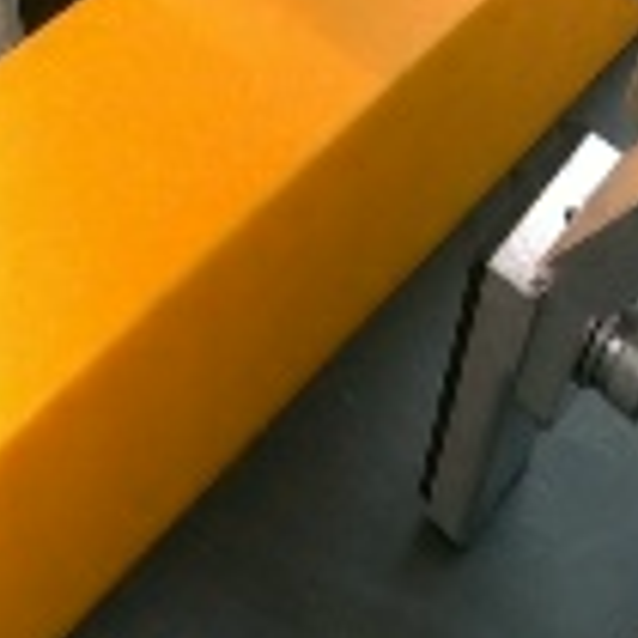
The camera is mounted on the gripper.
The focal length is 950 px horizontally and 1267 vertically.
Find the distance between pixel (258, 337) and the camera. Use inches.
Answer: ~4.9 inches.
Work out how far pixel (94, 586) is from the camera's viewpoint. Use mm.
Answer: ~118 millimetres.
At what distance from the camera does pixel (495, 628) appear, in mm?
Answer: ~127 millimetres.
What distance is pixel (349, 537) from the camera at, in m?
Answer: ~0.131 metres.
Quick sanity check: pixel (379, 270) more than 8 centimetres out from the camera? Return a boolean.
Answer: True
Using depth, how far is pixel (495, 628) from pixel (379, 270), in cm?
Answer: ~4.3 centimetres.
